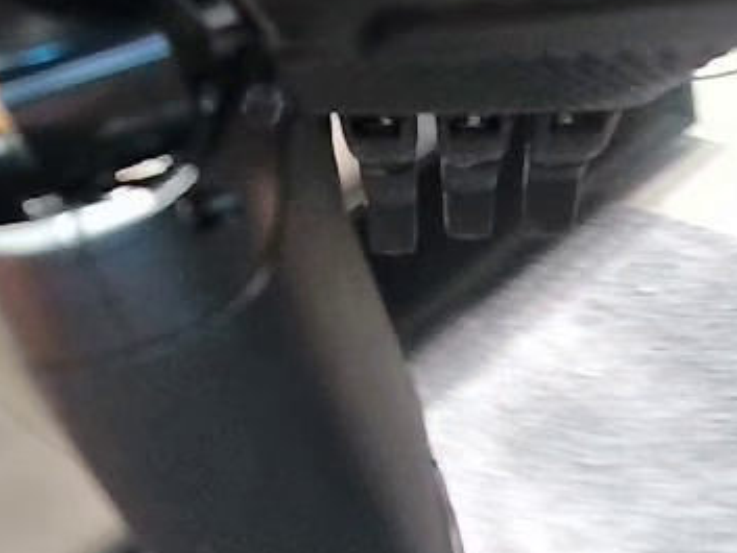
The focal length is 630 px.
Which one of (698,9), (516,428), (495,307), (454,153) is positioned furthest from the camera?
(495,307)

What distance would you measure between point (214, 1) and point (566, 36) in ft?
0.103

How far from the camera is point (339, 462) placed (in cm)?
7.1

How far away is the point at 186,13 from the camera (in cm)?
5.5

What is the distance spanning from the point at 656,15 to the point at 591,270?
66.8 cm

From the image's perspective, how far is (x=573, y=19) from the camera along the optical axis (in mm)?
55

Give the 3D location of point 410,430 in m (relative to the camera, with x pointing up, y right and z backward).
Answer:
(-0.020, 0.005, -0.083)

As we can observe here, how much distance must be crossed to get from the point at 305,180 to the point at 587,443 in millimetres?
536

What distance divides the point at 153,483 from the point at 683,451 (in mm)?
521

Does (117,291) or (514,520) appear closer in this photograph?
(117,291)

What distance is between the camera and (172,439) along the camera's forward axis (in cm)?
6.4

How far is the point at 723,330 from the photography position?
1.812ft

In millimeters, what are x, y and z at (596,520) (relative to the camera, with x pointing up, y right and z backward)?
(-192, 179, -487)

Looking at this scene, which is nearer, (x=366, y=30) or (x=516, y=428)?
(x=366, y=30)

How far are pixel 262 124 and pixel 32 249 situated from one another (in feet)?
0.073

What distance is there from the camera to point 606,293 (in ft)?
2.132

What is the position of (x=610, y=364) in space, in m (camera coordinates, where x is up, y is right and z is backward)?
(-0.082, 0.229, -0.585)

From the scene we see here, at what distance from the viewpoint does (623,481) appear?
500 mm

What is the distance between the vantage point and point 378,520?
7.7 centimetres

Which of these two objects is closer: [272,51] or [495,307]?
[272,51]

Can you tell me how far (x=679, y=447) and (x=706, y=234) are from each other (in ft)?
0.835

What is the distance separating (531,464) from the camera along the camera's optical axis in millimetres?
551

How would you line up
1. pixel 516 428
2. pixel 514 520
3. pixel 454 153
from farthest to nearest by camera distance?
pixel 516 428 → pixel 514 520 → pixel 454 153
